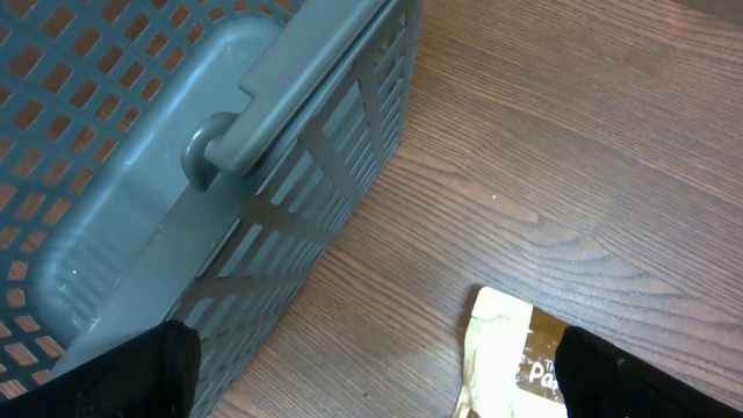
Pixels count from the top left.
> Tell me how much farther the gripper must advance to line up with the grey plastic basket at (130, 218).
About 0.263 meters along the axis.
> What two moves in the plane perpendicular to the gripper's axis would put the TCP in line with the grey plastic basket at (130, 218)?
Aligning the claw with the grey plastic basket at (130, 218) in the tool frame takes 0.244 meters left and 0.102 meters down.
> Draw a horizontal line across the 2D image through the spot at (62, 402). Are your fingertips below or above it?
In the 2D image, the fingertips are above the spot at (62, 402).
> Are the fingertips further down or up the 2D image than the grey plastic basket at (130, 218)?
In the 2D image, the fingertips appear further down.
